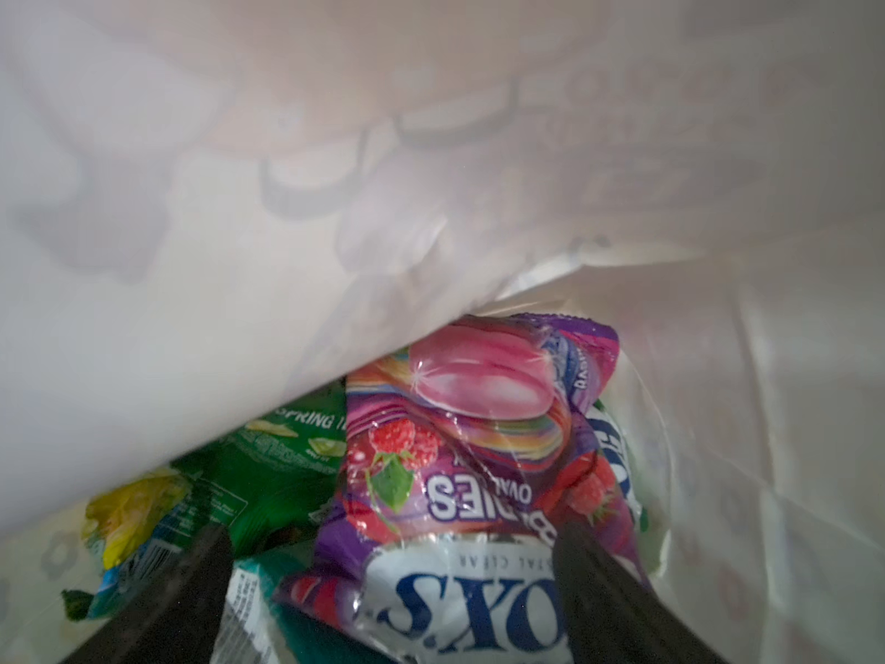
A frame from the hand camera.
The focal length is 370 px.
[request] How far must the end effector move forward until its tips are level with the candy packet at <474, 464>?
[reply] 26 mm.
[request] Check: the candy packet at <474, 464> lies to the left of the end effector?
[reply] No.
